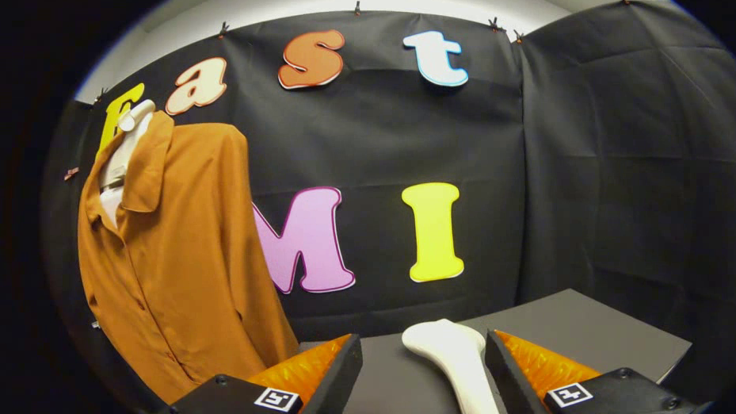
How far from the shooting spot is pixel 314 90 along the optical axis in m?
0.680

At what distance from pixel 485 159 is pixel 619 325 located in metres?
0.681

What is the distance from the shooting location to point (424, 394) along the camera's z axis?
0.211m

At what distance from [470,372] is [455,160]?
684mm

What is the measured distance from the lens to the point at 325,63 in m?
0.671

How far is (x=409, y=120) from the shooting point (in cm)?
72.6

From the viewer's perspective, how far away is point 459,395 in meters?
0.169

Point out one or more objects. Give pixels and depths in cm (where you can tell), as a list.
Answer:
- pale form [123,150]
- dark counter [607,328]: 21.3 cm

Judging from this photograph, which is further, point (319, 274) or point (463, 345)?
point (319, 274)

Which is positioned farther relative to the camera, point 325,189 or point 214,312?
point 325,189

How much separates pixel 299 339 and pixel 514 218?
846 millimetres

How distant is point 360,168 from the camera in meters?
0.711

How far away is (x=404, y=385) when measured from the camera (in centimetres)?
23.1

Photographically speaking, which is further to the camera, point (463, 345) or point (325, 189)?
point (325, 189)

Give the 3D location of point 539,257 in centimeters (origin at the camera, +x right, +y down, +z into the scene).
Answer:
(60.2, 19.9, 75.6)

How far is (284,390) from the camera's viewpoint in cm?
7.5

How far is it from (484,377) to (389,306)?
0.569 meters

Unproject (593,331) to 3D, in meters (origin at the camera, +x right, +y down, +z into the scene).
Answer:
(0.313, 0.203, 0.222)
